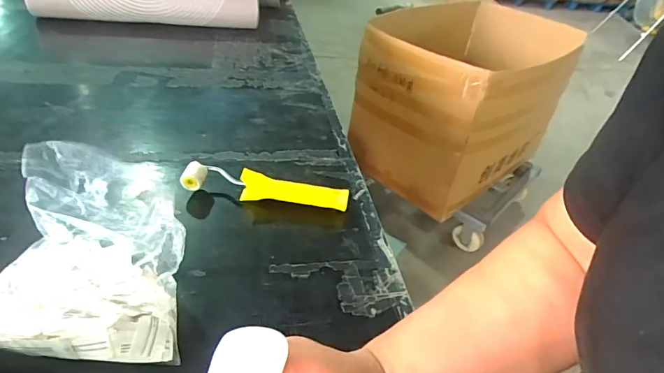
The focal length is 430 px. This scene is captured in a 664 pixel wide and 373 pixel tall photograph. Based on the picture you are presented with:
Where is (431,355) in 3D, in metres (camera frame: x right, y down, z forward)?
(0.069, 0.117, 0.295)

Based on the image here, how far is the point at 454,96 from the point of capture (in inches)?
54.22

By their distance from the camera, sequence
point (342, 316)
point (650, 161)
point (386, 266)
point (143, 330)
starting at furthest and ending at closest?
point (386, 266) > point (342, 316) > point (143, 330) > point (650, 161)

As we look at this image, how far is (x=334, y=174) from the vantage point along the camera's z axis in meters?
0.597

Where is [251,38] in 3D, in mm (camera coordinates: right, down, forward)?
(-197, -360, 1036)

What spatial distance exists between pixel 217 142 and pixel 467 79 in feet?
3.105

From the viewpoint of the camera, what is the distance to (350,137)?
186.8 centimetres

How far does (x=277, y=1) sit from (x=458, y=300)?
4.237ft

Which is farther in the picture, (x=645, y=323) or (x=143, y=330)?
(x=143, y=330)

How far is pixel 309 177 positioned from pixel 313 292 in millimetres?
200

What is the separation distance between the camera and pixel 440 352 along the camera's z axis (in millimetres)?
296

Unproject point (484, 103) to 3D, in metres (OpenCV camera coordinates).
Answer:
(0.486, -0.266, 1.353)

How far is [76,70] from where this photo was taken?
79.8 cm

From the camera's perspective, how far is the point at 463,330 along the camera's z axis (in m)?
0.301

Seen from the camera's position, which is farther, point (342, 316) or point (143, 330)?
point (342, 316)

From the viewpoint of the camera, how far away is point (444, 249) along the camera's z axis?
1.819 metres

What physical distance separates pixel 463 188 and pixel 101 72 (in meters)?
1.268

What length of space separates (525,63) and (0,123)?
2132 mm

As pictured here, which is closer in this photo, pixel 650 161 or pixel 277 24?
pixel 650 161

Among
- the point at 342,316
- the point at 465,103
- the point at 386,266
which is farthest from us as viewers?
the point at 465,103

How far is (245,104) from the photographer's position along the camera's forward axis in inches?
29.37

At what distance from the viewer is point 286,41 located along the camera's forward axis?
3.449 ft

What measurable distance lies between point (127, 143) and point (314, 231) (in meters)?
0.313
